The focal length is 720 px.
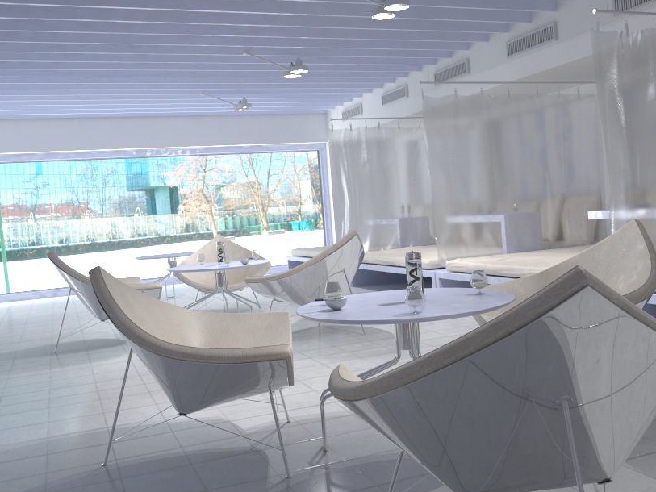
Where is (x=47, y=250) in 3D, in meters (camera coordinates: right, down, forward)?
(-4.46, 0.07, 11.53)

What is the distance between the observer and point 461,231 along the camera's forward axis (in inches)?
252

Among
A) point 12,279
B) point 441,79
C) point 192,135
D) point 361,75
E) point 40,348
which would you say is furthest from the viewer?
point 12,279

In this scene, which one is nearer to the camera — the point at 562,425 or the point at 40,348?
the point at 562,425

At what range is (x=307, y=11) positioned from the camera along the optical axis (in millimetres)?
5574

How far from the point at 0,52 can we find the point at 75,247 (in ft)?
18.6

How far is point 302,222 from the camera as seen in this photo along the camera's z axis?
1302 cm

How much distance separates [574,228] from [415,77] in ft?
9.11

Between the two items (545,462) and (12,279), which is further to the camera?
(12,279)

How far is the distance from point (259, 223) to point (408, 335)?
1019 cm

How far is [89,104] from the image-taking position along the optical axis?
9006mm

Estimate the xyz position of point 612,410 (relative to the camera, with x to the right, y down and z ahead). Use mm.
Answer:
(616, 356, 1540)

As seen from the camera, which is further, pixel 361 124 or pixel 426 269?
pixel 361 124

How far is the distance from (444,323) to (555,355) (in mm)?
3992

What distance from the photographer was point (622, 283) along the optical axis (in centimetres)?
316

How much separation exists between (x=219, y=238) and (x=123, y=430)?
4.04m

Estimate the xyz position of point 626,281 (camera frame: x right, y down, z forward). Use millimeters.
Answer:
(1323, 159, 3134)

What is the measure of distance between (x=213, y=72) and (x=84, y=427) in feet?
17.1

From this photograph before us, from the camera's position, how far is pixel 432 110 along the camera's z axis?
20.6ft

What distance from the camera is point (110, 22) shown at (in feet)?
18.8

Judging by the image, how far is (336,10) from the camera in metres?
5.66

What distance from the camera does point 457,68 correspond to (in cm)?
752

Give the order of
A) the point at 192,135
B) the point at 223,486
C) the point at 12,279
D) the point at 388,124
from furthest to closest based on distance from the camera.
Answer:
the point at 12,279 → the point at 192,135 → the point at 388,124 → the point at 223,486
